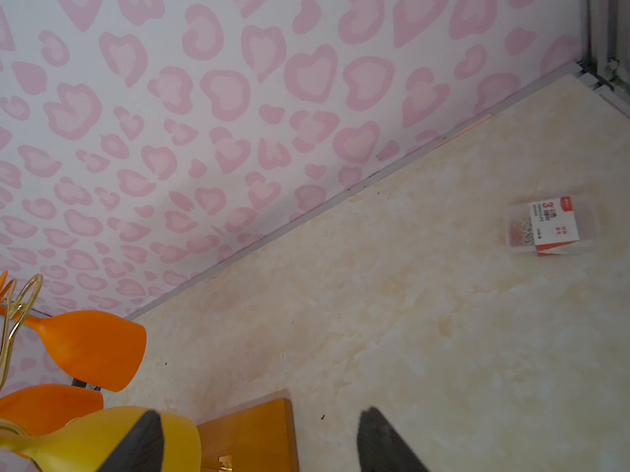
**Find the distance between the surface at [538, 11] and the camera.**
45.2 centimetres

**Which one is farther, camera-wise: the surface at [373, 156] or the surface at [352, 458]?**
the surface at [373, 156]

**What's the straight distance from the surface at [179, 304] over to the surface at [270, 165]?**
36.8 centimetres

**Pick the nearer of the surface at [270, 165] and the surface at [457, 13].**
the surface at [457, 13]

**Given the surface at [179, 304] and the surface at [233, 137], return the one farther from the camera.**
the surface at [179, 304]

